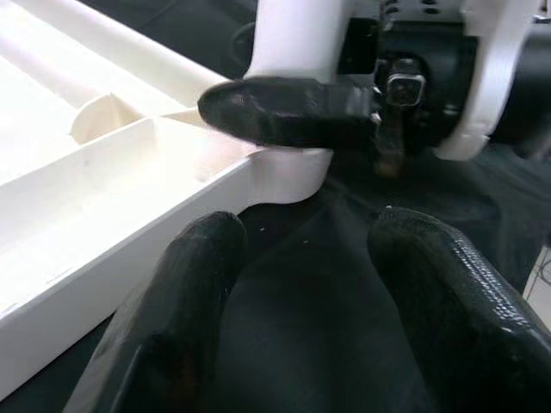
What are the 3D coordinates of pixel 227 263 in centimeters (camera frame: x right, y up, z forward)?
(-1.2, -1.3, 8.0)

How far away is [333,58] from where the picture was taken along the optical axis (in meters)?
0.131

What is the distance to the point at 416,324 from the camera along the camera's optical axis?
0.241ft

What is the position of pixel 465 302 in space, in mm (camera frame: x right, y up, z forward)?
(32, -16, 61)

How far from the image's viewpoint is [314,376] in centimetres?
12.1

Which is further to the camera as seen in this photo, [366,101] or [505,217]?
[505,217]

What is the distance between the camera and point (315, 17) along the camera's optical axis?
120 millimetres

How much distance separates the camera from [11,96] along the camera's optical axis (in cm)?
20.6

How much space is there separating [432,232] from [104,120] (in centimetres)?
15.9

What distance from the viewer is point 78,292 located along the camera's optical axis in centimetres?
10.7

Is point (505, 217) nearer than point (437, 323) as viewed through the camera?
No

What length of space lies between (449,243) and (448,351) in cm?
2.0

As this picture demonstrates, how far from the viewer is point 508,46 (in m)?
0.105

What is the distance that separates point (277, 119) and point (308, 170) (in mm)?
48

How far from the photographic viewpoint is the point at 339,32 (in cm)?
12.5

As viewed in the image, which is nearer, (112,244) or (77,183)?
(112,244)

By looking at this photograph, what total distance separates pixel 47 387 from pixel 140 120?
111mm

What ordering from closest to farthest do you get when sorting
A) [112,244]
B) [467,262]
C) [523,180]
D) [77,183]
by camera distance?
[467,262]
[112,244]
[77,183]
[523,180]

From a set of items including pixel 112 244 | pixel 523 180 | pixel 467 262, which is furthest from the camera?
pixel 523 180

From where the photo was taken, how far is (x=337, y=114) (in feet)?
0.369

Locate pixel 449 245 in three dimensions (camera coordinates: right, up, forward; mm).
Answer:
(33, -7, 69)

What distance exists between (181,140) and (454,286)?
136 millimetres

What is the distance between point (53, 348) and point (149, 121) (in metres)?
0.100
